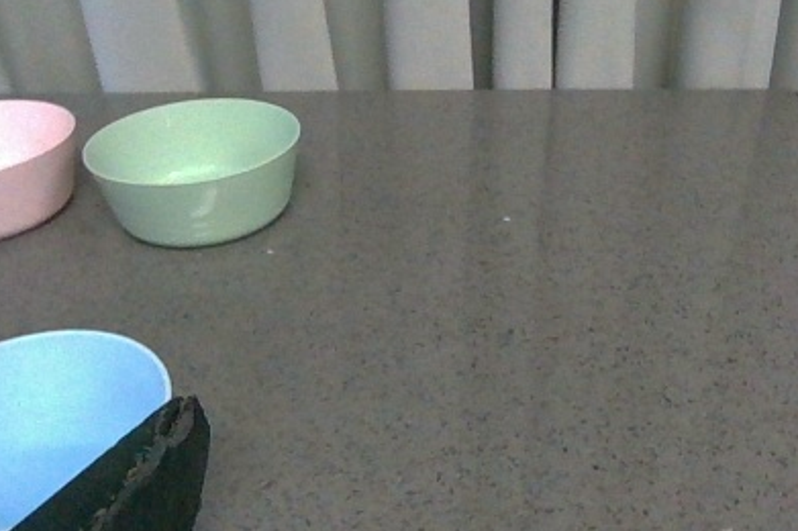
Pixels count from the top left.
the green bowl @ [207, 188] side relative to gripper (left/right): left
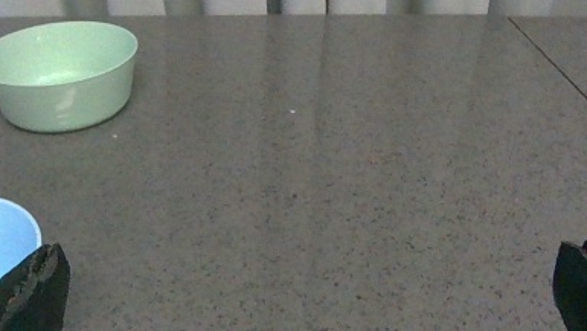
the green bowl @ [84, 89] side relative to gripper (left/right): left
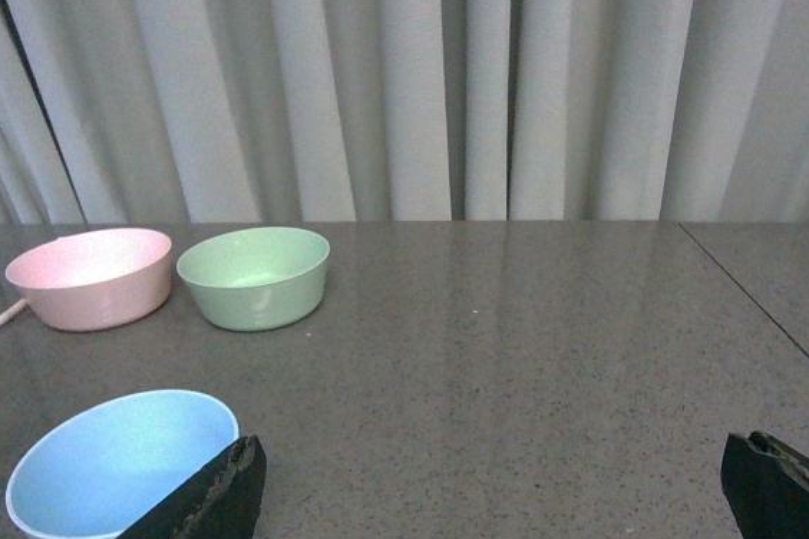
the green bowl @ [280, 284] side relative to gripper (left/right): left
